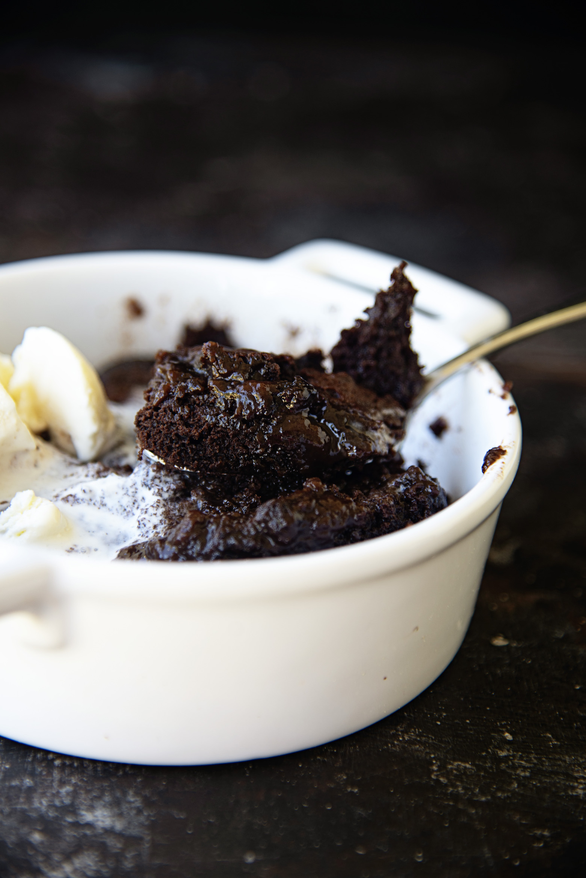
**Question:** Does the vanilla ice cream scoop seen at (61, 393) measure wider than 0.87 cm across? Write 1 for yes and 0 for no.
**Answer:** 1

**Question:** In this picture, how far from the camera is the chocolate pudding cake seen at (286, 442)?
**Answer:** Around 22.5 cm

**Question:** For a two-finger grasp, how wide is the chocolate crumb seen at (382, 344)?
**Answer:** Around 1.7 cm

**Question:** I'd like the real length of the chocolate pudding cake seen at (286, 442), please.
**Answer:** Around 7.0 cm

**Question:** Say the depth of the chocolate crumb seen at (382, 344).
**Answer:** Around 26.3 cm

